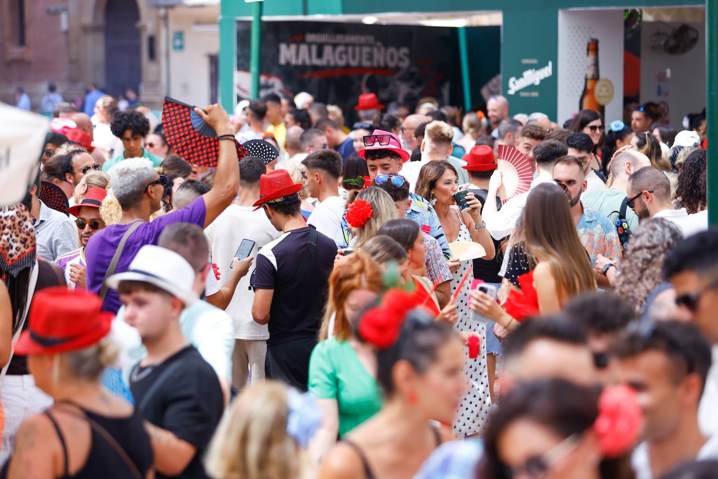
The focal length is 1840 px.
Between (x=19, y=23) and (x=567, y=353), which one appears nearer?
(x=567, y=353)

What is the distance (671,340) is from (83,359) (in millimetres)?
1794

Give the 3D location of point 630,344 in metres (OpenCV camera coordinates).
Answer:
(0.78, 0.30, 5.28)

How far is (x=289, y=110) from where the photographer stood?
2537 centimetres

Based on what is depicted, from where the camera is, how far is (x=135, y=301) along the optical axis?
259 inches

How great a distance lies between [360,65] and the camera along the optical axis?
111 ft

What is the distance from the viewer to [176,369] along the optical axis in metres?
6.29

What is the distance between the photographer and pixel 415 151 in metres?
18.7

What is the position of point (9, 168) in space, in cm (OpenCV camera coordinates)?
(-121, -24, 637)

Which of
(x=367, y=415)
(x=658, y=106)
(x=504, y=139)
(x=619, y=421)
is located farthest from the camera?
(x=658, y=106)

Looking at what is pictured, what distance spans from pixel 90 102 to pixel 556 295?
30.1 meters

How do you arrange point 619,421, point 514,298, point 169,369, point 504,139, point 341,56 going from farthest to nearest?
point 341,56
point 504,139
point 514,298
point 169,369
point 619,421

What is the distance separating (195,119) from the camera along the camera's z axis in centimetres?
970

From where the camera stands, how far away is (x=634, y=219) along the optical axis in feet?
44.1

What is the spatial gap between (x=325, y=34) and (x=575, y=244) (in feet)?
78.2

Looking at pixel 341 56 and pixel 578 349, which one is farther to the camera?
pixel 341 56

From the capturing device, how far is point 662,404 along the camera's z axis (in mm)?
5242

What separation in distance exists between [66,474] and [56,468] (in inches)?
1.5

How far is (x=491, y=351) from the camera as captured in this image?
1332cm

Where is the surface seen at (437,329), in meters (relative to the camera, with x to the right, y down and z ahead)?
(0.24, 0.27, 5.61)

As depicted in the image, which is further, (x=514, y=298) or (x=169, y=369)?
(x=514, y=298)

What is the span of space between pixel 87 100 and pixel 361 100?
1280 centimetres

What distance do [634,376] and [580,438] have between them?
84 centimetres
